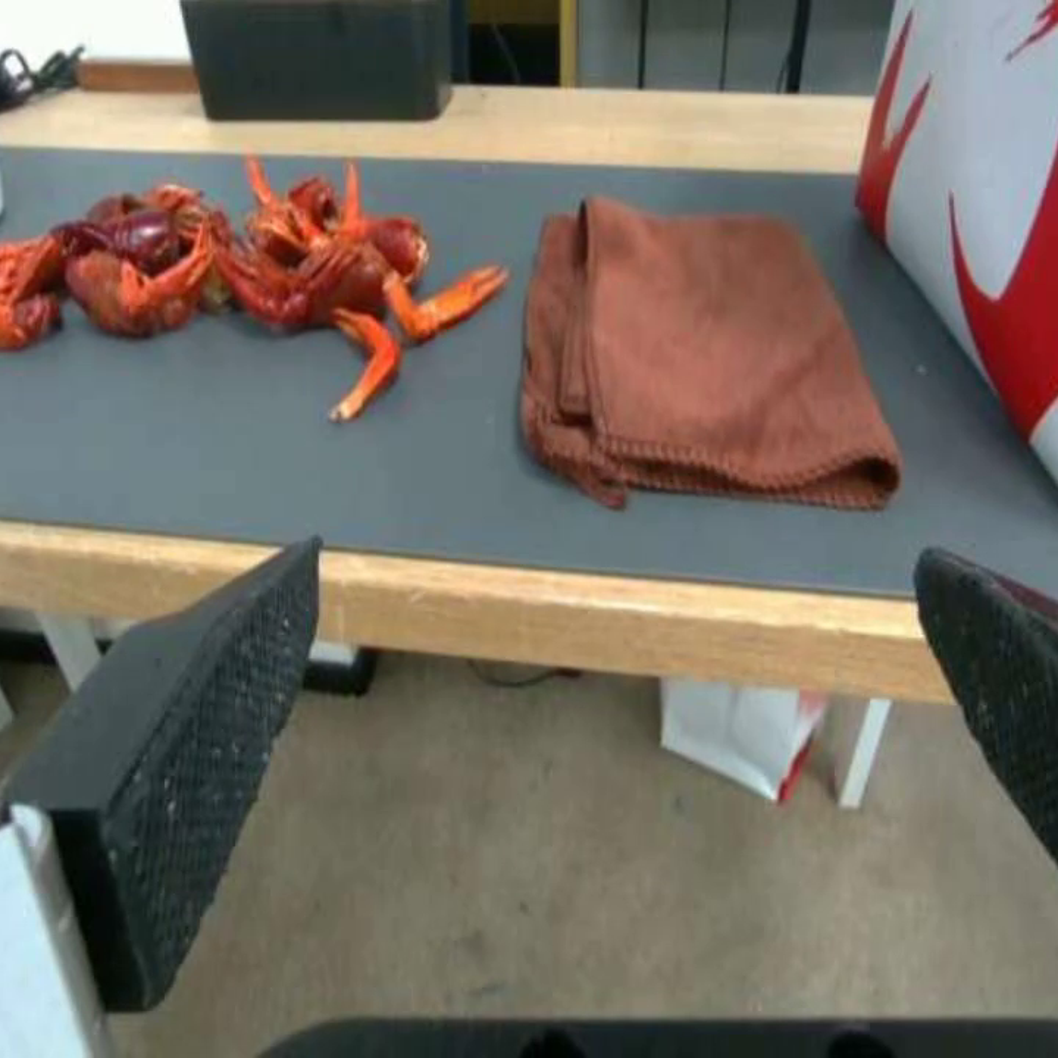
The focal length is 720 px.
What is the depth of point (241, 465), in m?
0.28
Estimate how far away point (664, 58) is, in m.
2.46
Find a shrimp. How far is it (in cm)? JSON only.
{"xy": [199, 263], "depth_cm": 34.4}
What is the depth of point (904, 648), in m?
0.22
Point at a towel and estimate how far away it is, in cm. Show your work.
Location: (701, 353)
Edge pixels: (524, 352), (860, 354)
Size in pixels = √((860 - 524)² + (354 - 352)²) = 336 px
Physical size ≈ 14.6 cm
Depth = focal length · physical size / size in pixels = 720 · 14.6 / 336 = 31.3 cm
